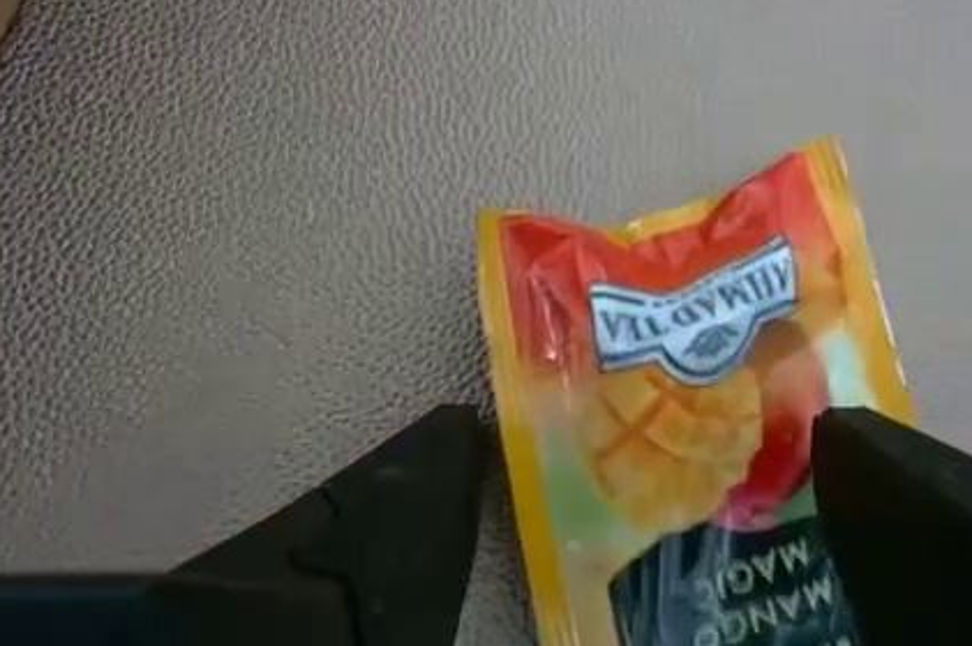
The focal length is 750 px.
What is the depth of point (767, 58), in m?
0.118
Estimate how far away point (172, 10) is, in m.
0.107
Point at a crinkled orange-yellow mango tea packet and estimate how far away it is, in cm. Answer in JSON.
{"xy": [691, 411], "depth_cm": 10.1}
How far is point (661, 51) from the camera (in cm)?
11.6
